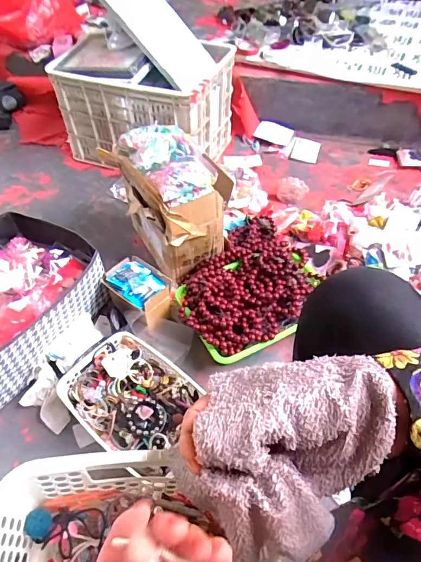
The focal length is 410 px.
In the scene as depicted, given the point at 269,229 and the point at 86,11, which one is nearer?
the point at 269,229

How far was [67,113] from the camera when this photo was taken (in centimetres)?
138.9

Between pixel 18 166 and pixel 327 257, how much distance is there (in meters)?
1.144

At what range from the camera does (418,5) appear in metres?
1.808

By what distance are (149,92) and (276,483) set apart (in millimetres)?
1184

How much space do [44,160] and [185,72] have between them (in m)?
0.598

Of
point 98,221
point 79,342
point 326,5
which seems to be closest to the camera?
point 79,342

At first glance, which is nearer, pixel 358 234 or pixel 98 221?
pixel 358 234

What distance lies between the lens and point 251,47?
5.455ft

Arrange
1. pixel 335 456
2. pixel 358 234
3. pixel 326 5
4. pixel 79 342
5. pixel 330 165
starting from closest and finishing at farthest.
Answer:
pixel 335 456 → pixel 79 342 → pixel 358 234 → pixel 330 165 → pixel 326 5

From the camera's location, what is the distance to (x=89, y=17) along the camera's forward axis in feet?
6.108

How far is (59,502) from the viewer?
306 mm

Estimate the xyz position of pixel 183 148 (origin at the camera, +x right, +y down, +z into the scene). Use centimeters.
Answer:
(-6.0, -29.3, 92.0)

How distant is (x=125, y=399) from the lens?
2.548ft

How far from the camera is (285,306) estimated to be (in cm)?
90.5

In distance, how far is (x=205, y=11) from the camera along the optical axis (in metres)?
2.079

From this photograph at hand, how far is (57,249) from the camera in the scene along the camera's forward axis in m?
1.021

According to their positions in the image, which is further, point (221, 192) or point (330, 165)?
point (330, 165)

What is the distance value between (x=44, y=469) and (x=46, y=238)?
835mm

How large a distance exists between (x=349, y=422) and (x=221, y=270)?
2.409 ft

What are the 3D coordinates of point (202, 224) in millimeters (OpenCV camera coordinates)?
(-18, -128, 948)

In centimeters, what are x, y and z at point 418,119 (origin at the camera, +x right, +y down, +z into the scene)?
(69.3, -53.7, 143.2)

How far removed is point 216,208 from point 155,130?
0.258 meters
